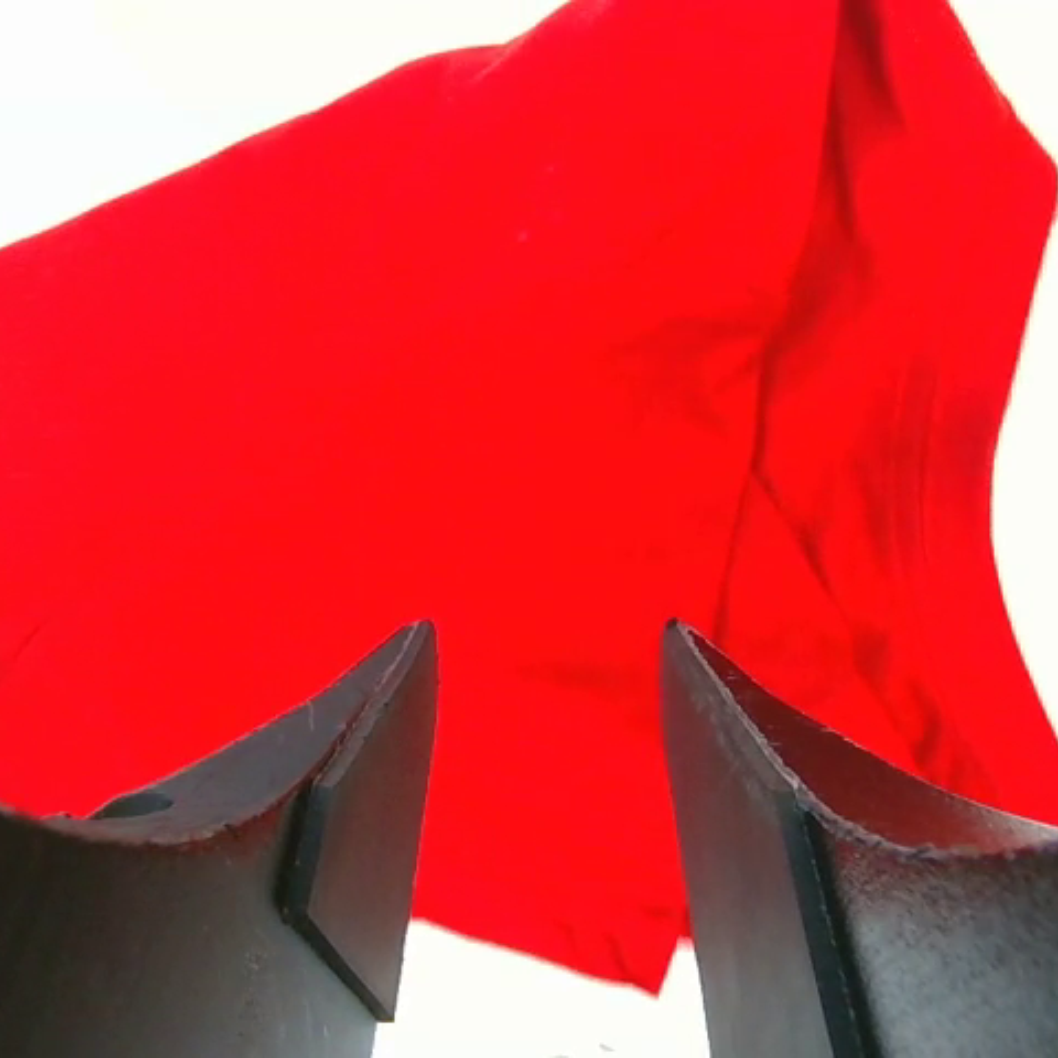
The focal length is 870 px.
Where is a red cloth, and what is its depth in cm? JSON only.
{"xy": [607, 325], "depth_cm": 17.7}
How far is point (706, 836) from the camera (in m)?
0.108
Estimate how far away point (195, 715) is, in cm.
24.0
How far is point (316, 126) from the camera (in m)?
0.183
